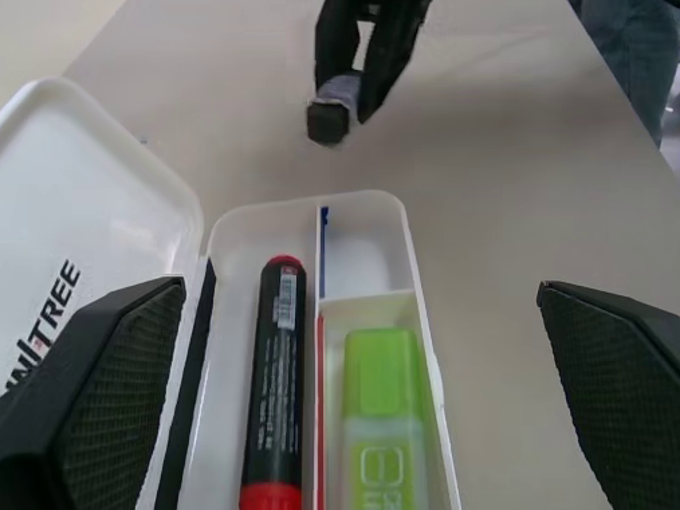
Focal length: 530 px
**Question:** Estimate the lid located at <380, 357>'s real width, not how big it looks in the image. (Unit: metres) Answer in JSON.
**Answer:** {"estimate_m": 0.025}

**Question:** Depth check: which is nearer the camera, the lid located at <380, 357> or the red marker? Answer in JSON.
**Answer:** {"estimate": "red marker"}

